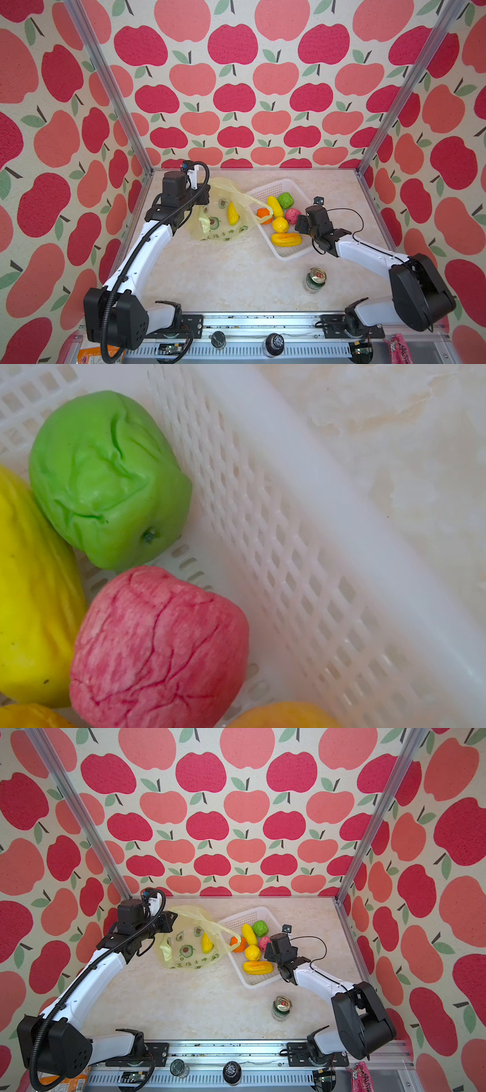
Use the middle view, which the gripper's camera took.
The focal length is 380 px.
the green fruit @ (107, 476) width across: 6.3 centimeters.
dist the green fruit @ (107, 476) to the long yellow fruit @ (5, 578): 5.7 centimeters.
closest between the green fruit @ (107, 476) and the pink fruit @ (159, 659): The pink fruit.
